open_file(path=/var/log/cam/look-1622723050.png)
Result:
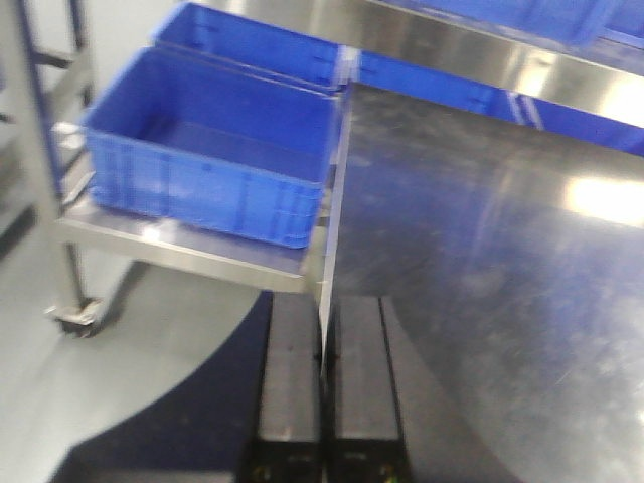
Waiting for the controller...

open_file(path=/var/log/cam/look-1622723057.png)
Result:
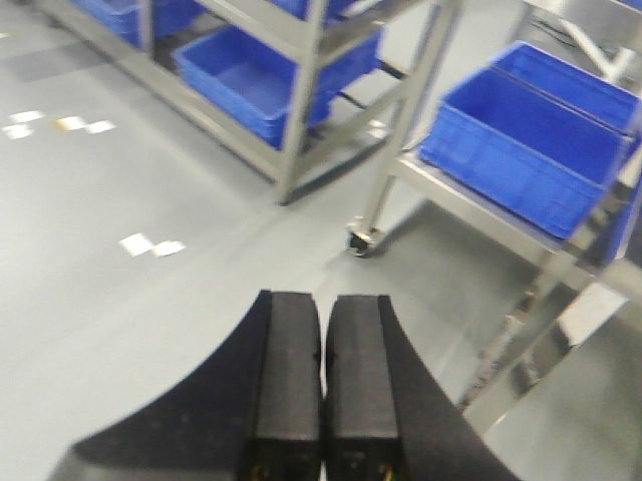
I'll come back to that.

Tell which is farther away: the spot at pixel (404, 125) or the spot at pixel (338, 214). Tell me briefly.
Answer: The spot at pixel (338, 214).
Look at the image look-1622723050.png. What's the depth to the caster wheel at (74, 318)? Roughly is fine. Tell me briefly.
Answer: About 40 inches from the camera.
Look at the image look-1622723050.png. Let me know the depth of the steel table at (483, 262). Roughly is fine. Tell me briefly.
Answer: Around 17 inches.
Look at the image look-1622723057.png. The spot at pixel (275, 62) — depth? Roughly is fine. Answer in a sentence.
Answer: That's 67 inches.
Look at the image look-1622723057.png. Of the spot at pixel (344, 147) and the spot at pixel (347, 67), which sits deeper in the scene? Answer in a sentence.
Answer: The more distant is the spot at pixel (344, 147).
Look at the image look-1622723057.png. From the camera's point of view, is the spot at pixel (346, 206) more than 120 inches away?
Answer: No
